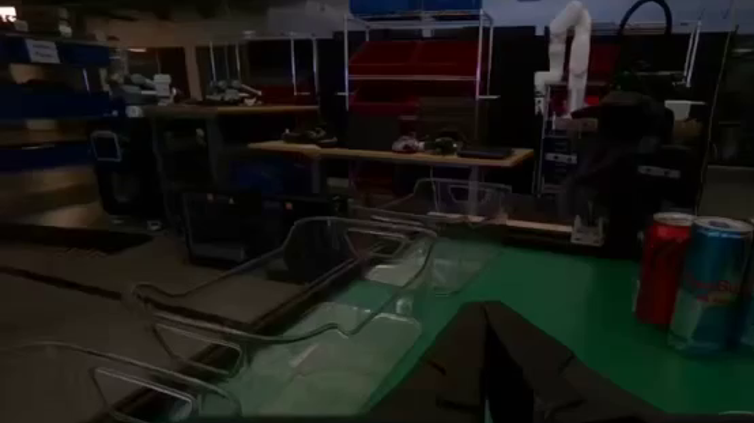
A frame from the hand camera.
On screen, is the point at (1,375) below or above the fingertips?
The point at (1,375) appears below the fingertips in the picture.

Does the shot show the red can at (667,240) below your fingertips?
No.

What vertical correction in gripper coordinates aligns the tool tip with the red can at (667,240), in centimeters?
You'd move 9.6 cm down.

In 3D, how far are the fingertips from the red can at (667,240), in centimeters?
The red can at (667,240) is 42.2 cm away.

